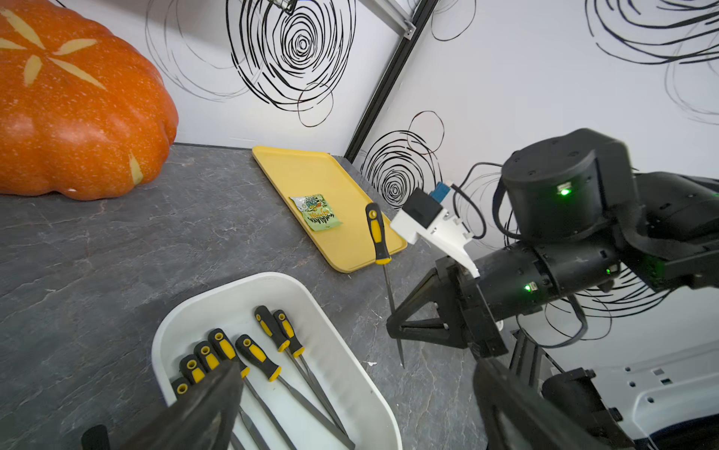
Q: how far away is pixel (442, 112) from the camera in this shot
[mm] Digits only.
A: 727
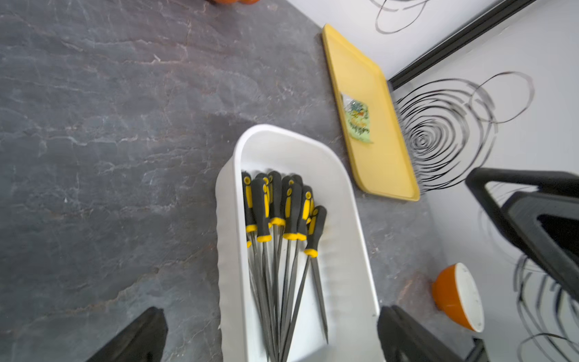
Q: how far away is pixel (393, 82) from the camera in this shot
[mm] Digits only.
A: 816
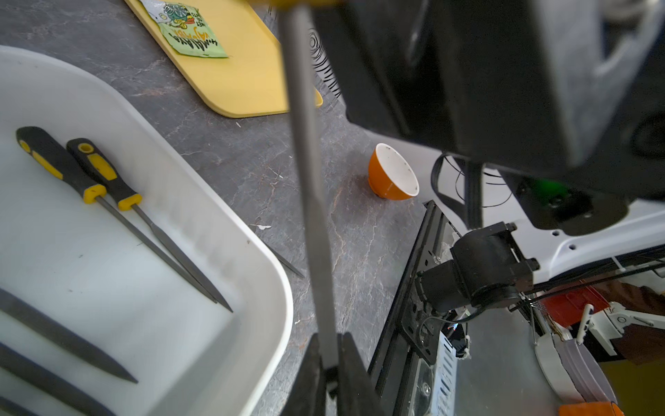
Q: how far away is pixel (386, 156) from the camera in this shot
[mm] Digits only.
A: 471
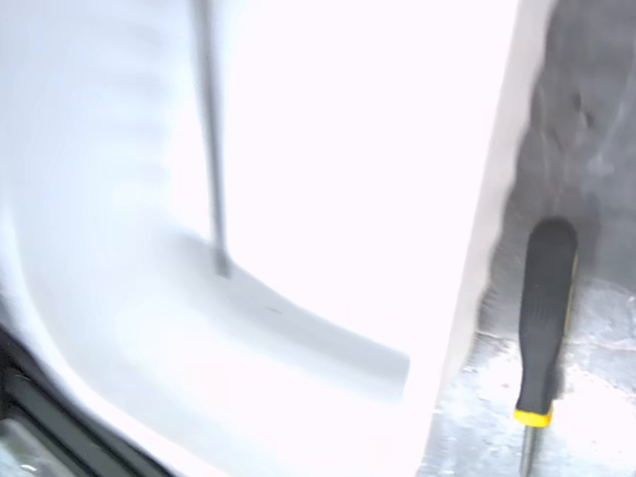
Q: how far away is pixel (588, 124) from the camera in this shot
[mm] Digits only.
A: 132
